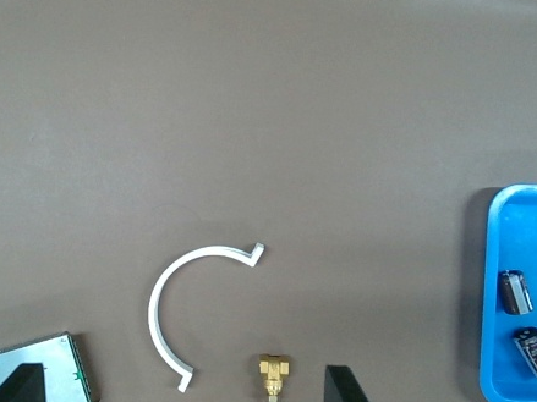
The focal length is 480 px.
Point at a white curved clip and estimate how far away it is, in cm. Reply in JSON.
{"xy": [184, 370], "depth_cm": 56.2}
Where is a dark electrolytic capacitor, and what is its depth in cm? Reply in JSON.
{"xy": [516, 298], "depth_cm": 53.8}
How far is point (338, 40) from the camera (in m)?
0.577
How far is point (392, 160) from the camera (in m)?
0.575
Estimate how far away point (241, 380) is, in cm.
58.3
